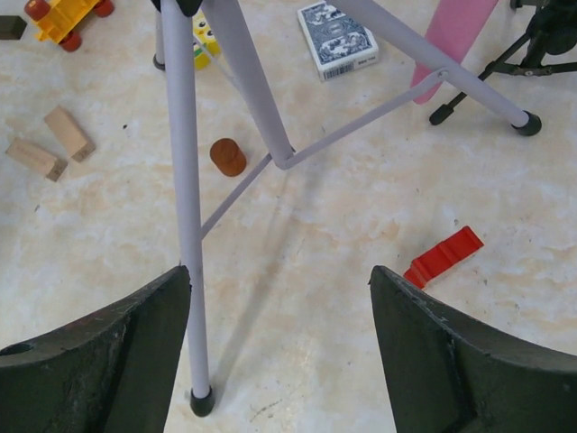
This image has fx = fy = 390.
**Would moving the gripper rightward in the image take it from the small red toy at [463, 243] toward the small black tripod at [559, 24]?**
yes

**Coming at the small red toy at [463, 243] from the side opposite the small black tripod at [559, 24]: is that the right or left in the camera image?**
left

